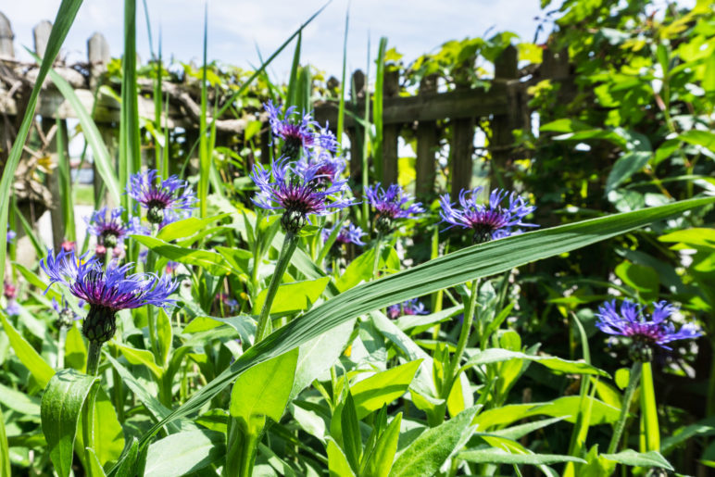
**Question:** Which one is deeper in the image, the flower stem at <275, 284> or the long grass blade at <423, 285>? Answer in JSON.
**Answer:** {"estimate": "flower stem"}

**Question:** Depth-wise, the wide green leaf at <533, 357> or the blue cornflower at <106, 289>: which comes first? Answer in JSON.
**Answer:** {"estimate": "blue cornflower"}

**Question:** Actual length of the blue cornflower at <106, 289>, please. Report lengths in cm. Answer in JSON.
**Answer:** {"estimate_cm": 7.0}

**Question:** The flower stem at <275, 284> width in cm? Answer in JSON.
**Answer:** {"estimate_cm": 0.5}

